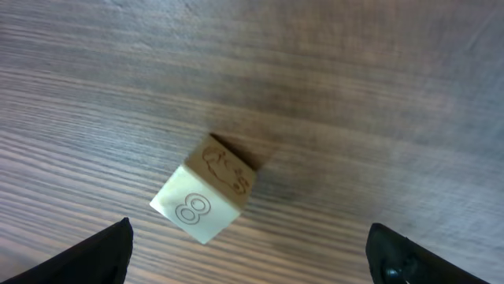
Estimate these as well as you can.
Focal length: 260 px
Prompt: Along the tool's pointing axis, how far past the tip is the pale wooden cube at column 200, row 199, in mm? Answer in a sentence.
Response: Measured along the approach axis, the fingertips are short of the pale wooden cube at column 200, row 199 by 12 millimetres.

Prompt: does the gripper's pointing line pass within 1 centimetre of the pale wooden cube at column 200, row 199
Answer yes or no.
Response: no

